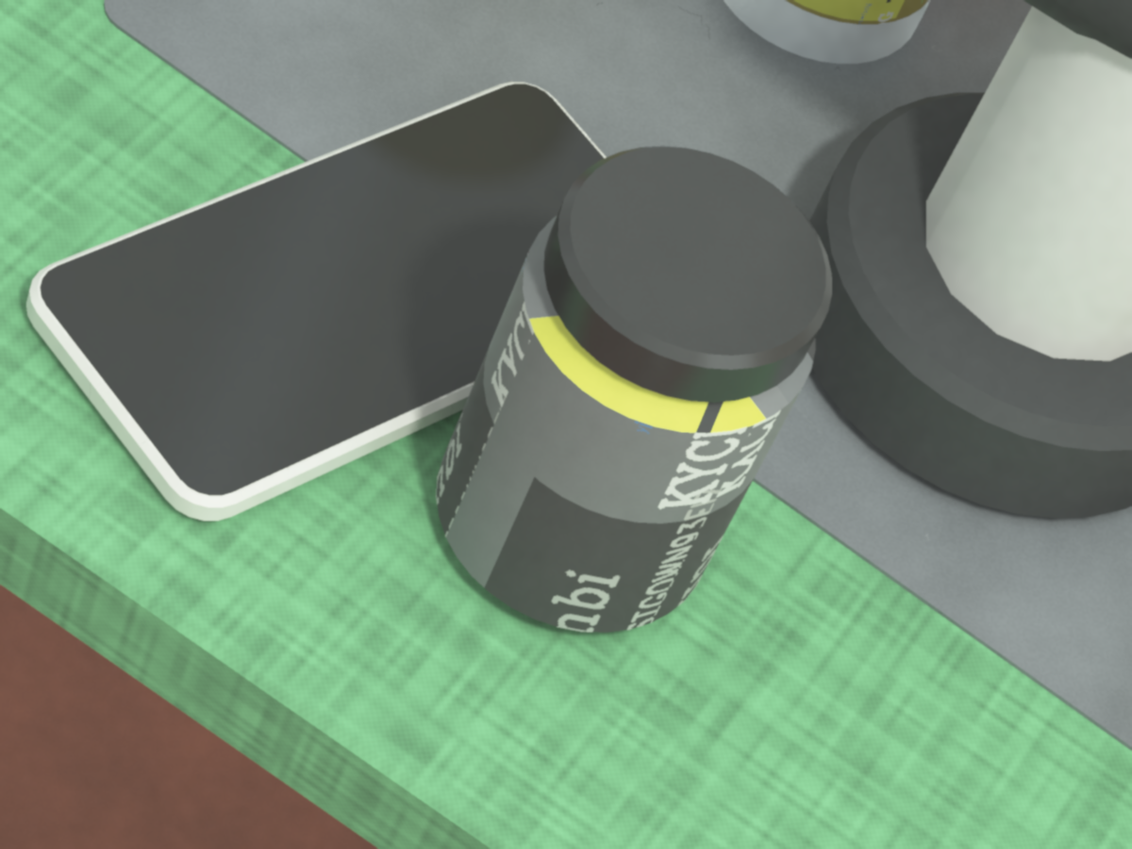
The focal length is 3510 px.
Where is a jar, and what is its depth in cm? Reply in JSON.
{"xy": [633, 388], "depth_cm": 70.8}
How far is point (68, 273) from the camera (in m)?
0.783
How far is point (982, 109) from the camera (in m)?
0.802
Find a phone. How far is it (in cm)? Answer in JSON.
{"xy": [313, 300], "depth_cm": 79.7}
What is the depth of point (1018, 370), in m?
0.807
